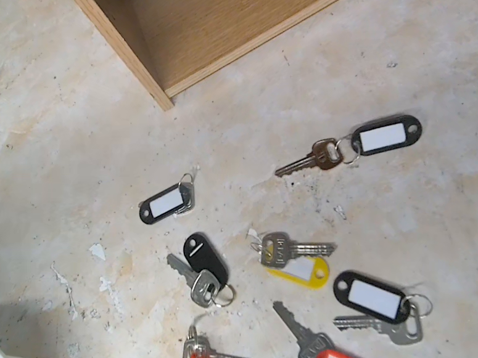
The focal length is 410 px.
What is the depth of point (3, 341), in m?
0.374
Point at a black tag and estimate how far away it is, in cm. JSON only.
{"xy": [368, 295], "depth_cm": 27.5}
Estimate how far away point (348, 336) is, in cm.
27.4
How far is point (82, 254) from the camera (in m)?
0.375
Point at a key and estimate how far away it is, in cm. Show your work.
Pixel: (323, 156)
Edge pixels: (275, 173), (339, 149)
Apparent size = sqrt((339 - 275)^2 + (173 - 149)^2) = 68 px
Real size ≈ 5.2 cm
Distance = focal length * real size / apparent size = 410 * 5.2 / 68 = 31.4 cm
